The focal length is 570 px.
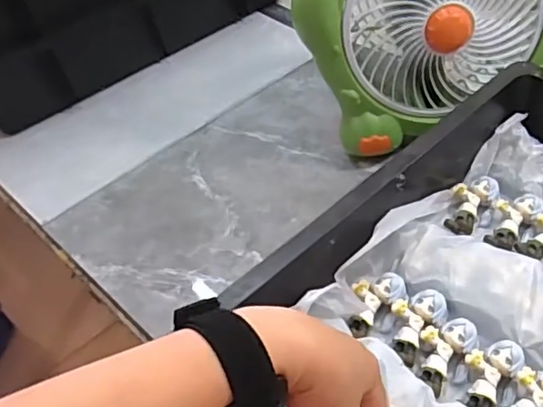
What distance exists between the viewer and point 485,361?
0.39m

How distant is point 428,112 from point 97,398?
413 millimetres

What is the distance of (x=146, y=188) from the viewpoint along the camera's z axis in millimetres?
597

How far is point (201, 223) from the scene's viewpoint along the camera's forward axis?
552 mm

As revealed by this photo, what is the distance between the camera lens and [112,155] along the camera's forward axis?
65.0 cm

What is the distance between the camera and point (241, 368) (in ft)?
0.81

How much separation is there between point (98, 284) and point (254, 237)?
0.14 metres

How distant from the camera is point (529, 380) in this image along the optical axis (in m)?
0.36

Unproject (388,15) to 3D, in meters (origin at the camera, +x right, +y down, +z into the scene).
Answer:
(0.103, -0.162, 0.492)

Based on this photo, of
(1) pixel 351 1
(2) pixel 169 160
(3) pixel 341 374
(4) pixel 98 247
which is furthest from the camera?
(2) pixel 169 160

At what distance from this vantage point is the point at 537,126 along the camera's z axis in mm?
504

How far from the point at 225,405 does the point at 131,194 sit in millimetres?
381

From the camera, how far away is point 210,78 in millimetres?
707

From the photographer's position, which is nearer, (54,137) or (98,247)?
(98,247)

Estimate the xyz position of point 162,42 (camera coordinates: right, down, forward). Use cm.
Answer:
(-12.4, -19.1, 73.2)

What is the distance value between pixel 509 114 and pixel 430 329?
8.94 inches

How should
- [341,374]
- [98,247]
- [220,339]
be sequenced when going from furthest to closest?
[98,247]
[341,374]
[220,339]

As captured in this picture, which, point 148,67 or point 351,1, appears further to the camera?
point 148,67

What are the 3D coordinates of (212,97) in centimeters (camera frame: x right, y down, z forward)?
(-6.2, -12.0, 68.6)

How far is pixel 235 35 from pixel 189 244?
1.101ft

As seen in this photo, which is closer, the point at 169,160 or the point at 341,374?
the point at 341,374

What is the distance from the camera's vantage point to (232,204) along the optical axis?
0.56 m

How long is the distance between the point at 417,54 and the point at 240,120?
219 millimetres
